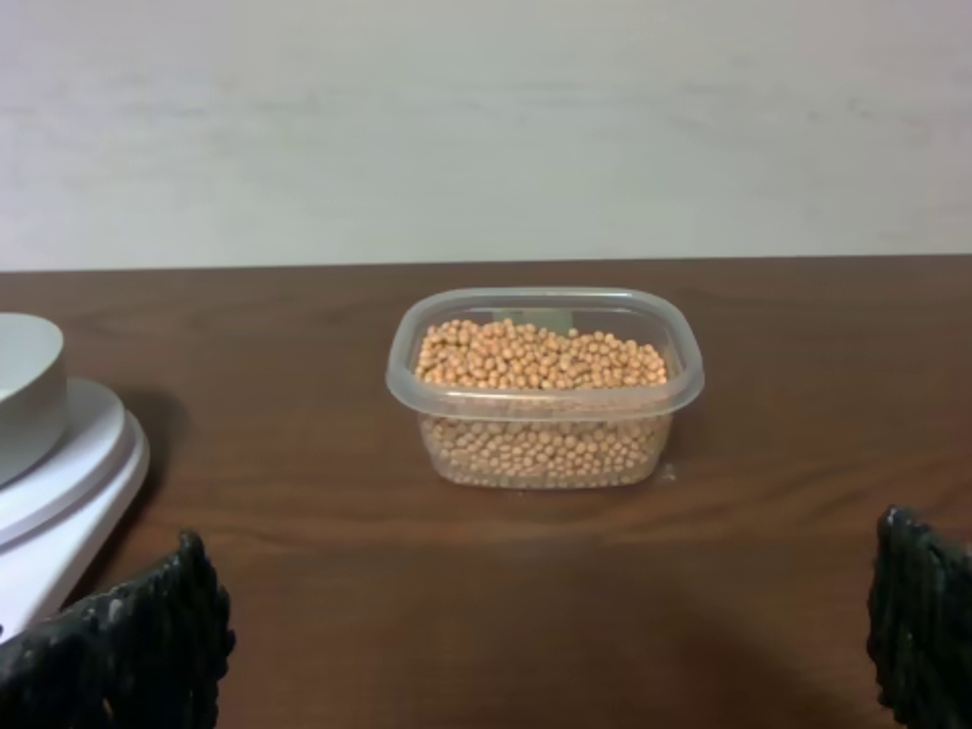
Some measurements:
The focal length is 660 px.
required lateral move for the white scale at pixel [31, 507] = Left
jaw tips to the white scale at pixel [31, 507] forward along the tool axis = 16.5 cm
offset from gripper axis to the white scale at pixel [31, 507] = Left 22.5 cm, down 11.0 cm
